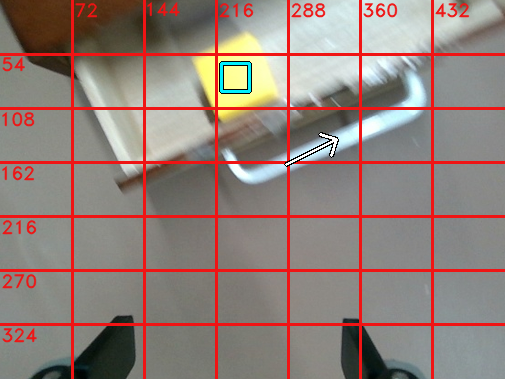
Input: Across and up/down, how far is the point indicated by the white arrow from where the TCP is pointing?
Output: Right 70 mm, up 92 mm
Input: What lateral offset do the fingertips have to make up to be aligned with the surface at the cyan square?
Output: Left 10 mm
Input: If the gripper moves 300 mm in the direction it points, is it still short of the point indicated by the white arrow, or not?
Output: No
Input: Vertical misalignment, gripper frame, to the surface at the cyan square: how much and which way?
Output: Up 138 mm
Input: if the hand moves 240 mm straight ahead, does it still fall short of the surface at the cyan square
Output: No
